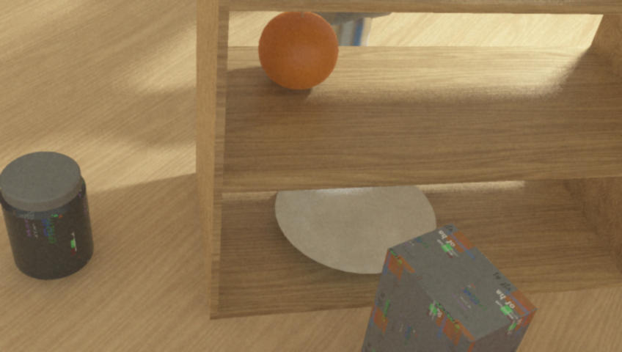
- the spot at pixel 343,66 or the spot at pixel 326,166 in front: spot at pixel 326,166
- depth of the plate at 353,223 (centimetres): 78.6
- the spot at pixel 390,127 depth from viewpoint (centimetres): 65.7
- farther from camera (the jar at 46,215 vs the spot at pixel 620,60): spot at pixel 620,60
